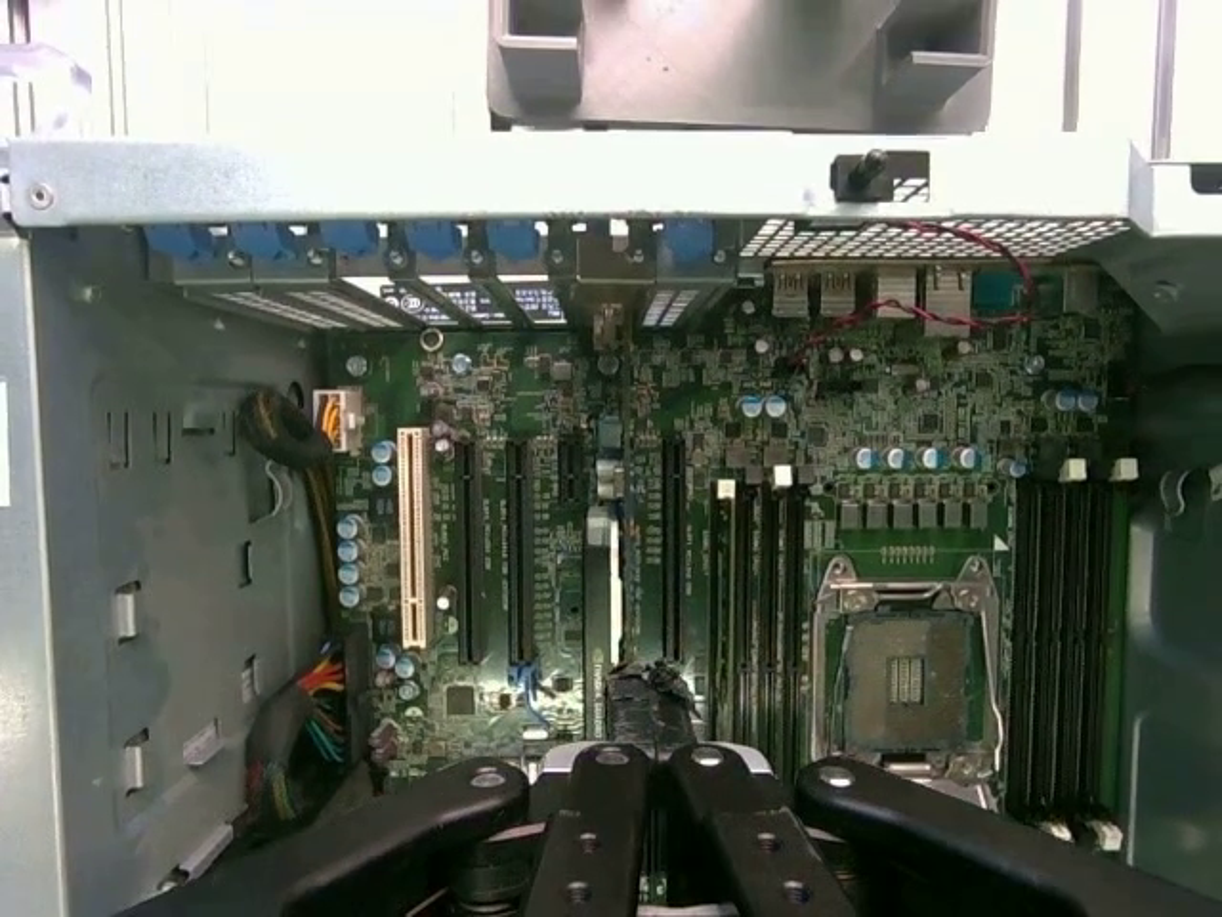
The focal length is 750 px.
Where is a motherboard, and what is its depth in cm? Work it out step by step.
Pixel: (753, 501)
Endpoints: (340, 547), (1117, 547)
Size in the image = 1117 - 340 = 777 px
Actual size ≈ 31.2 cm
Depth = focal length × actual size / size in the image = 750 × 31.2 / 777 = 30.1 cm
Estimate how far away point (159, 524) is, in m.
0.198
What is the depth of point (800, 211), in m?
0.149
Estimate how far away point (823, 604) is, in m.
0.303
